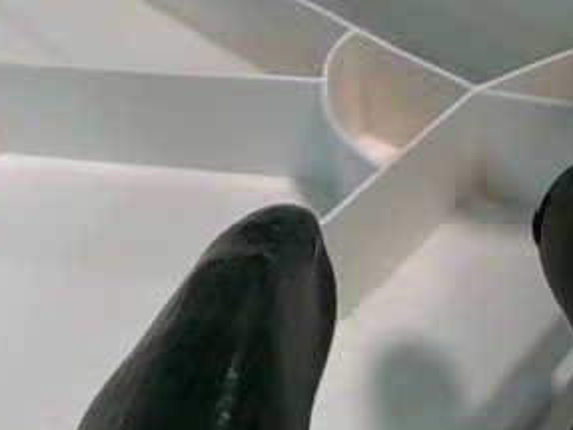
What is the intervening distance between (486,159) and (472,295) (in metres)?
0.029

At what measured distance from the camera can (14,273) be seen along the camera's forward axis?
0.180 m

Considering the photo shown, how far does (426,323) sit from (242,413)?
0.096m

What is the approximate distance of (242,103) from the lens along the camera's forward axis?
0.180m

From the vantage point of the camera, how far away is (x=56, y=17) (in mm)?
250

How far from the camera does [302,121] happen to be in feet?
0.581

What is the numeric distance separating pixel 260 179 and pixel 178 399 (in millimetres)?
122

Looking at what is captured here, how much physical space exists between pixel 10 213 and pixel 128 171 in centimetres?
2.8

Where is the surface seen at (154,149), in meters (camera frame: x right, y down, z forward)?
(-0.030, -0.015, 0.191)

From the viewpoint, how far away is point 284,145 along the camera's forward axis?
0.180m

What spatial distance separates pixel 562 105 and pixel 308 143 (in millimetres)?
55

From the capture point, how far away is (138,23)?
0.788 feet

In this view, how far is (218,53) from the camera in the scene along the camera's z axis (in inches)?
8.87

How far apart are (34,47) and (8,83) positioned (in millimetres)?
47

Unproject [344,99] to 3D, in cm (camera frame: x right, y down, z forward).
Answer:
(1.3, -2.6, 18.0)

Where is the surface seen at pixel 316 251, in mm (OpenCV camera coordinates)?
(3, 4, 90)

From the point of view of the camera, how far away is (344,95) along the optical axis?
179 mm

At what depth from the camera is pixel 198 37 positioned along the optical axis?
0.230 m
